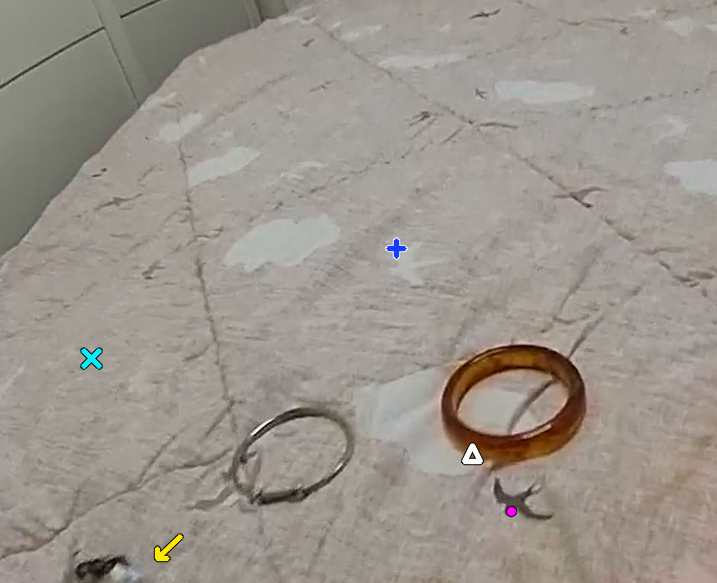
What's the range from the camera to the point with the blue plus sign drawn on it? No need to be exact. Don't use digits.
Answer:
forty-nine centimetres
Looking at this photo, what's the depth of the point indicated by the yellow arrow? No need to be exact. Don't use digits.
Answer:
thirty-two centimetres
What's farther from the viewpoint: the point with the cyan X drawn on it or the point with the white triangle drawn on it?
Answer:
the point with the cyan X drawn on it
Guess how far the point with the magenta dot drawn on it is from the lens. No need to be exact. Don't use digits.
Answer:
twenty-eight centimetres
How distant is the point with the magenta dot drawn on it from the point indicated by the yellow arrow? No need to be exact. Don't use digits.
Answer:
eighteen centimetres
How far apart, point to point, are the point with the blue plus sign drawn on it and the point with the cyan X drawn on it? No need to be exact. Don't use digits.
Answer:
twenty-five centimetres
